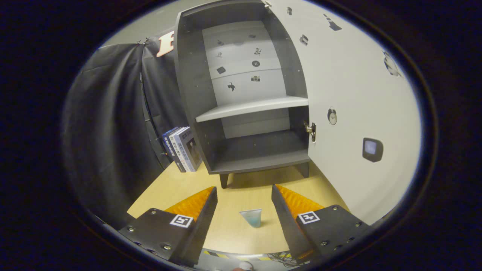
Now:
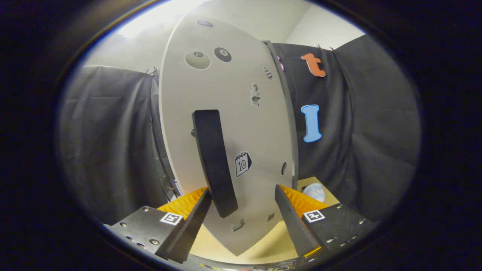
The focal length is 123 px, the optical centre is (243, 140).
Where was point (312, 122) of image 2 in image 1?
hidden
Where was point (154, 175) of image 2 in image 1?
[145, 139]
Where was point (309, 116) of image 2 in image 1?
hidden
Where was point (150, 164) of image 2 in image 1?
[140, 127]
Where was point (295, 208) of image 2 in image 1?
on the gripper
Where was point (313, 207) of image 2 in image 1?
on the gripper
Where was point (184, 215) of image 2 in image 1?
on the gripper
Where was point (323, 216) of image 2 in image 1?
on the gripper
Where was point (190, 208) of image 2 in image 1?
on the gripper
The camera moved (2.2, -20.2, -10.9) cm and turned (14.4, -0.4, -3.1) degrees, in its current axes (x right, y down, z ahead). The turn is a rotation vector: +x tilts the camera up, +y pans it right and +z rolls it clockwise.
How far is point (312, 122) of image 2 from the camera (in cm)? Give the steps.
Same point in image 1: hidden, so can't triangulate
Depth by eye: about 79.0 cm
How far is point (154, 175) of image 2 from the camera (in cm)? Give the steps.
Same point in image 1: (145, 139)
Lens distortion: too large to triangulate
Depth by eye: about 78.8 cm
